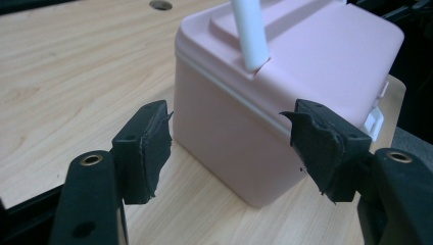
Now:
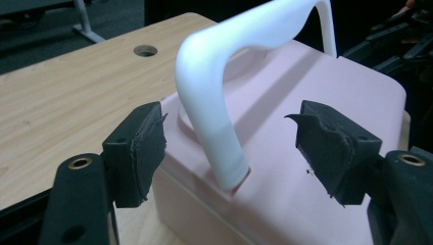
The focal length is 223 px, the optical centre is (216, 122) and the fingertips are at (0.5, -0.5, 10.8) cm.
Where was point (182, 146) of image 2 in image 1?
[211, 44]
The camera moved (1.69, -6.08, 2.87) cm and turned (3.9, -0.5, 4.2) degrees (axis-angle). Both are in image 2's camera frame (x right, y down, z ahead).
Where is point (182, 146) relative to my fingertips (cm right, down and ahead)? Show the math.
Match in image 1: (211, 44)
Lens distortion: small
With the camera's turn undone = (211, 44) rotated by (-3.9, 0.5, -4.2) degrees = (208, 61)
Disparity in y = 61 - 146 = -85 px
Pixels from centre = 61 - 122 = -61 px
Depth = (focal length · move down - pixels from centre · move ahead) / disparity = (223 · (-6.08) - (-61) · 2.87) / (-85) = (-1355.84 - (-175.07)) / (-85) = -1180.77 / (-85) = 13.9 cm
Right of the camera = (x - centre x) · depth / focal length = (182 - 216) · 13.9 / 223 = -2.1 cm
Down from the camera = (y - centre y) · depth / focal length = (146 - 122) · 13.9 / 223 = 1.5 cm
Offset = (right, down, depth) - fingertips = (-2.1, 1.5, 13.9) - (0.5, -0.5, 10.8) = (-2.6, 2.0, 3.1) cm
Between the fingers? no
